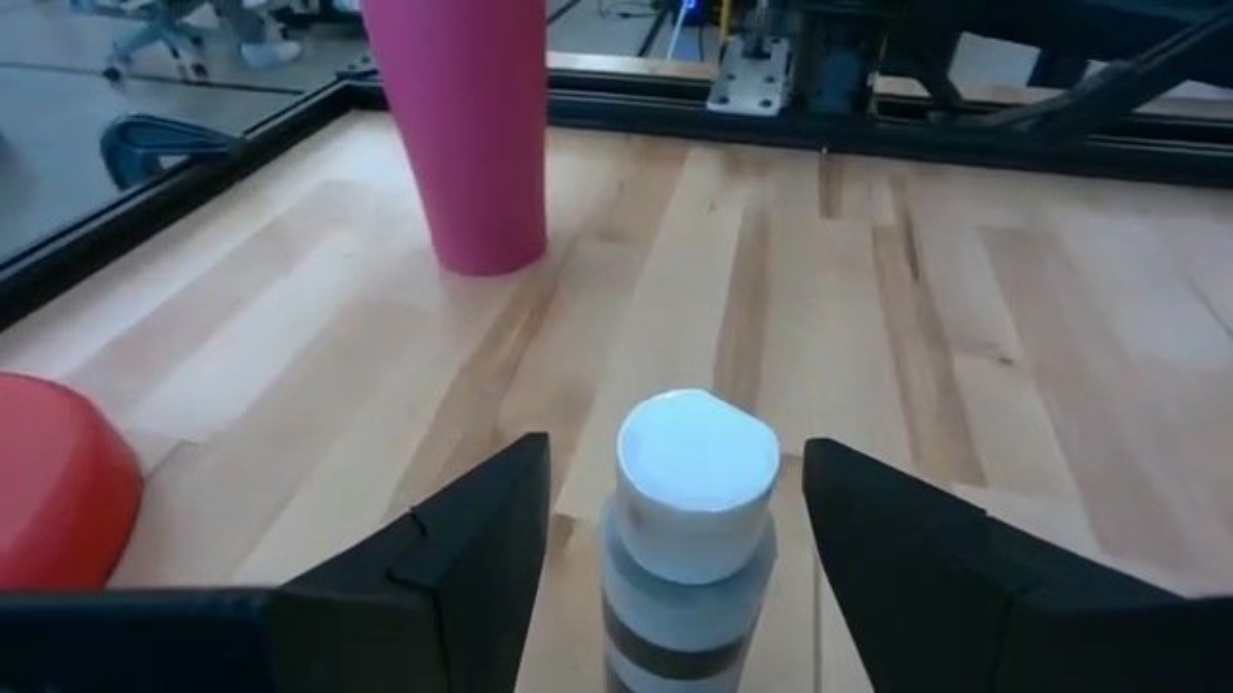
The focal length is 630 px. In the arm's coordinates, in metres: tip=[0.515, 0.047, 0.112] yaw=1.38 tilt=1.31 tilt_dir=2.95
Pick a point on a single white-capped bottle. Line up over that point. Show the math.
Single white-capped bottle: at (696, 530)
Spot straight below the gripper: (679, 461)
Offset right in the picture ≈ 0.001 m
Offset up in the picture ≈ -0.016 m
Picture right, in the arm's axes = (cos(yaw), sin(yaw)) = (cos(1.38), sin(1.38)) = (0.190, 0.982)
Picture up, in the arm's axes = (-sin(yaw), cos(yaw)) = (-0.982, 0.190)
Move = offset right * picture right + offset up * picture up = 0.001 * (0.190, 0.982) + (-0.016) * (-0.982, 0.190) = (0.016, -0.002) m
Goal = tip + move = (0.515, 0.047) + (0.016, -0.002) = (0.531, 0.045) m
Distance to move = sqrt(0.016^2 + (-0.002)^2) = 0.016 m
Lined up before moving (within 0.02 m)? 0.016 < 0.02, so yes
